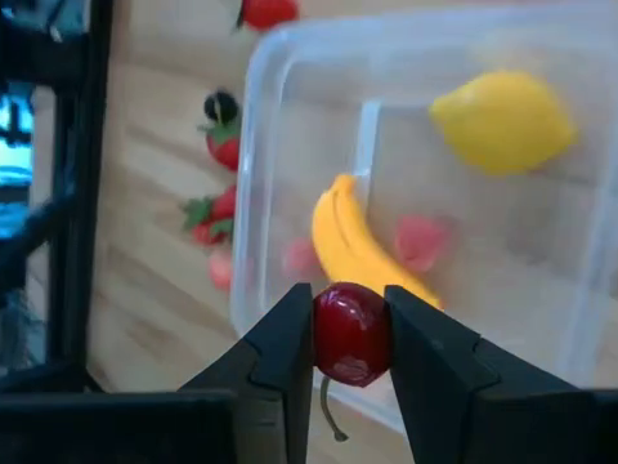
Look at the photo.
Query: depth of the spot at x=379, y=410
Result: 24.6 centimeters
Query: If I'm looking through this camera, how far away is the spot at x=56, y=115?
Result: 47.6 centimeters
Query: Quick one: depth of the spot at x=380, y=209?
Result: 24.9 centimeters
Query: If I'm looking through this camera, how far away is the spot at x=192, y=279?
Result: 37.3 centimeters
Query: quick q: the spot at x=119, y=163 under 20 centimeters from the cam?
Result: nope
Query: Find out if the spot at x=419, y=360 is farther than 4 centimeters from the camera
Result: yep
